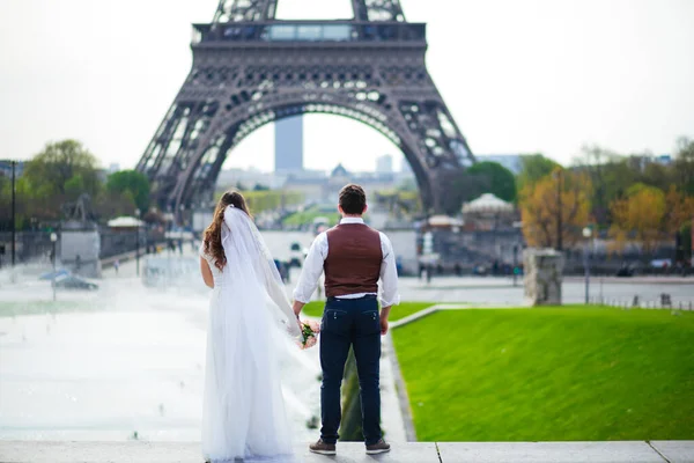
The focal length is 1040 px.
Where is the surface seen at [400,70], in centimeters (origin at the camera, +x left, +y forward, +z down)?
(-345, 6644, -1035)

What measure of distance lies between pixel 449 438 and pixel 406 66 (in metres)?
52.7

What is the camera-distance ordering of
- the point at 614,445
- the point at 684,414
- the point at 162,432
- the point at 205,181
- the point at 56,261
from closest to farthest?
the point at 614,445 → the point at 684,414 → the point at 162,432 → the point at 56,261 → the point at 205,181

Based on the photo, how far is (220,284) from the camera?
7711 millimetres

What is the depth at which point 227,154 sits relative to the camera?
7681 centimetres

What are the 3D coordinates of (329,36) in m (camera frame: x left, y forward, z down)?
(1.19, 68.56, -12.90)

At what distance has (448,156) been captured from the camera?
217 ft

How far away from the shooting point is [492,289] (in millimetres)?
42219

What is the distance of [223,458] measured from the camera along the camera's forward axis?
7.41 m

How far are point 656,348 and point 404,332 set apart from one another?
10.5m

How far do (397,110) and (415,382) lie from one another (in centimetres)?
4675

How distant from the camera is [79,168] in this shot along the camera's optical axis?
69688mm

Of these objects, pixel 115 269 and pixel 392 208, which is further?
pixel 392 208

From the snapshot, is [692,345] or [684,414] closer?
[684,414]

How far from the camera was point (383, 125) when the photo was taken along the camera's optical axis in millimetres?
67562

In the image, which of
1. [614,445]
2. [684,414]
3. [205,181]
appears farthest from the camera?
[205,181]

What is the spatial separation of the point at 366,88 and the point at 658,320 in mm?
51401

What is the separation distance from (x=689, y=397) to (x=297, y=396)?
8.03 meters

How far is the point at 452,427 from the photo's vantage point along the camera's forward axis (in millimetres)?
15977

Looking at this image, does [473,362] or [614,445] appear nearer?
[614,445]

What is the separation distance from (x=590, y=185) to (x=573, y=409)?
5794 centimetres

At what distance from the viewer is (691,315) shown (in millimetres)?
17500

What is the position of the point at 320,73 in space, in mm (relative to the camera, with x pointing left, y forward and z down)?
(1712, 68125, -10385)
